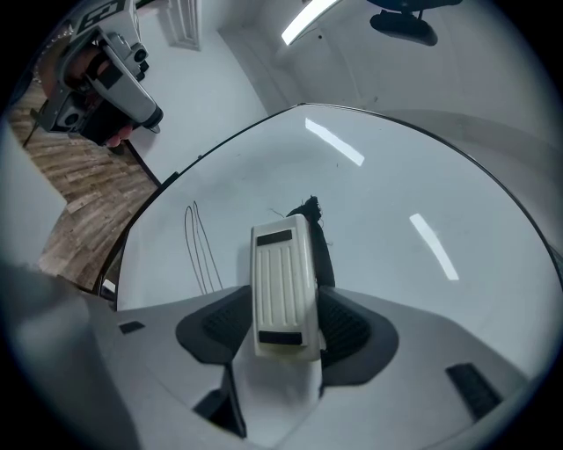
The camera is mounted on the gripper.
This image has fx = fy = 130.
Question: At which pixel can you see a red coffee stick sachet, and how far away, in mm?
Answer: This image doesn't seem to have a red coffee stick sachet in it.

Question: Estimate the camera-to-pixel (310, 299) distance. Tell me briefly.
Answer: 83 millimeters, roughly.

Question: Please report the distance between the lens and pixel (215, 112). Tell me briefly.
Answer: About 1715 millimeters.

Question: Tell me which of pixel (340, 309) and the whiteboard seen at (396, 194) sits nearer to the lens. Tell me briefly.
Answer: Pixel (340, 309) is nearer.

